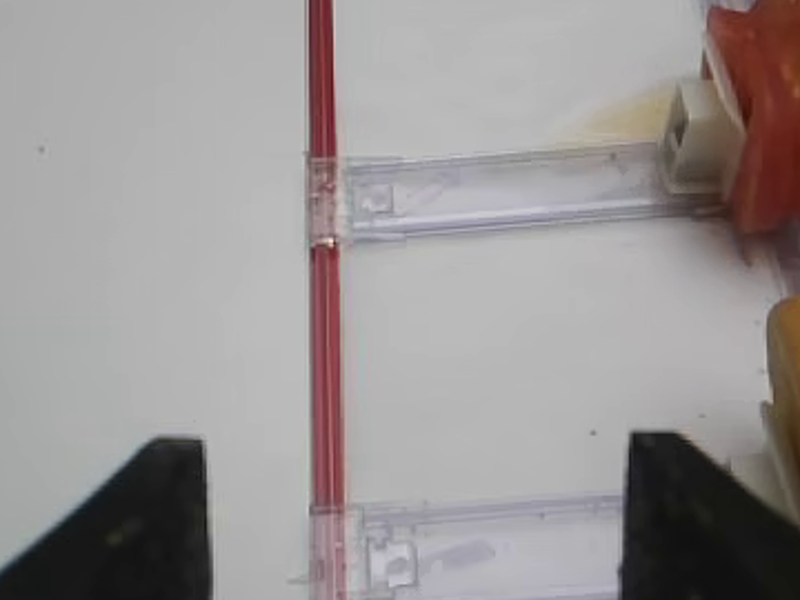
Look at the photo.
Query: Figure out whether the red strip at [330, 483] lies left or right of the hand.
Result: Left.
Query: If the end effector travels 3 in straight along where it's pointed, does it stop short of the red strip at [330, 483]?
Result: Yes.
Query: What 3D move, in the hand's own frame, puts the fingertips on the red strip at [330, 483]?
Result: 1.0 in to the left, 4.9 in down, 7.8 in forward.
